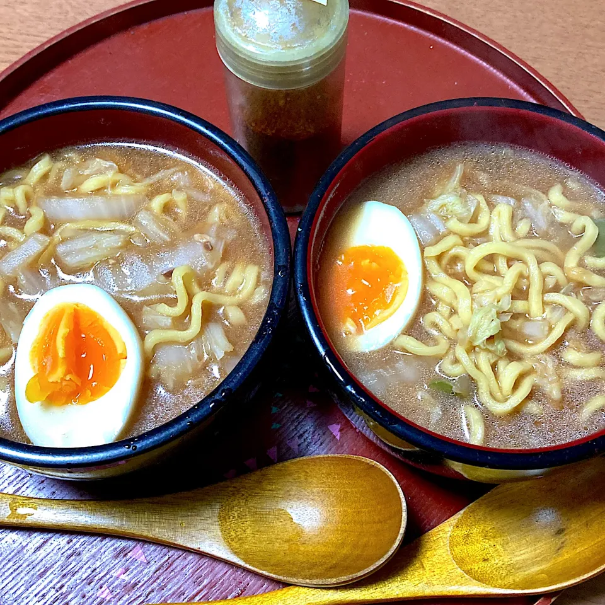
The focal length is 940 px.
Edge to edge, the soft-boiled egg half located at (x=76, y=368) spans 4.1 cm.
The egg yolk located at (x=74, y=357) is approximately 3.0 cm in width.
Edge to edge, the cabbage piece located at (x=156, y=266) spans 1.7 cm.
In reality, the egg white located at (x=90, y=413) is 4.1 cm wide.
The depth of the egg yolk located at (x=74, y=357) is 30.8 cm.
